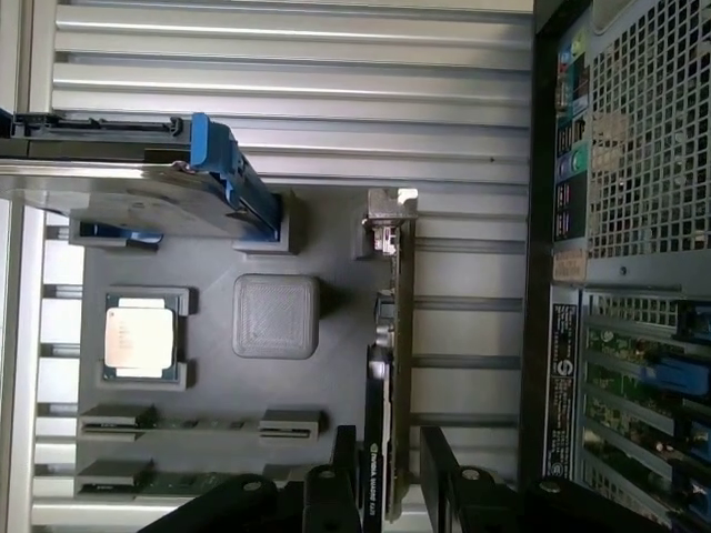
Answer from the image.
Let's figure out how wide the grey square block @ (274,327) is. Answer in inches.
Around 1.1 inches.

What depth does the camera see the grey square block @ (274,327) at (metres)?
Around 0.148 metres.

